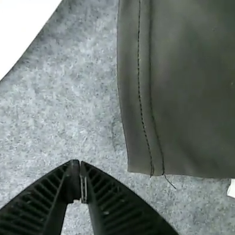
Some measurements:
Question: What depth does the camera see the surface at (4, 177) at, in inches?
Answer: 6.5 in.

Question: How far is it from the surface at (4, 177) over to the surface at (234, 117), in inches?
Answer: 5.7 in.

Question: What distance separates the surface at (38, 35) from the camera, in inches?
Answer: 6.0 in.

Question: Now find how far the surface at (49, 121) is from the surface at (59, 196). [inches]
Answer: 2.6 in.

